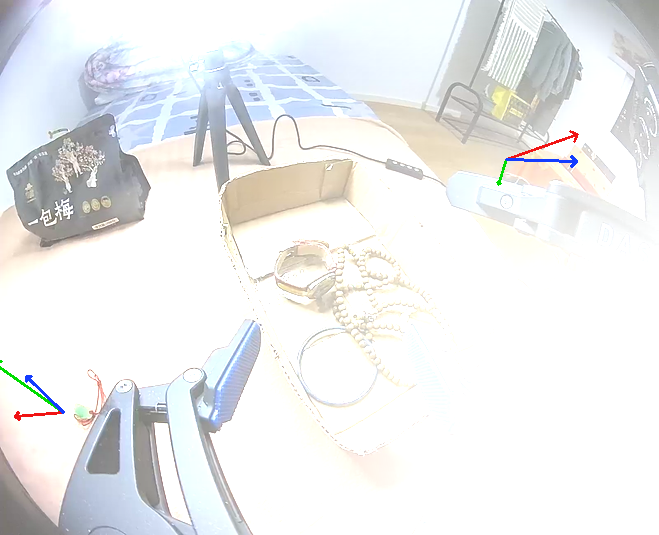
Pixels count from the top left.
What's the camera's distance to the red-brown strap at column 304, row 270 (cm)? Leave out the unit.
25.4
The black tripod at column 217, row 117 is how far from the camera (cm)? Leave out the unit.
23.4
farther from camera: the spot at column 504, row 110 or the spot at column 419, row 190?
spot at column 504, row 110
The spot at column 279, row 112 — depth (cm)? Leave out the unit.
50.8
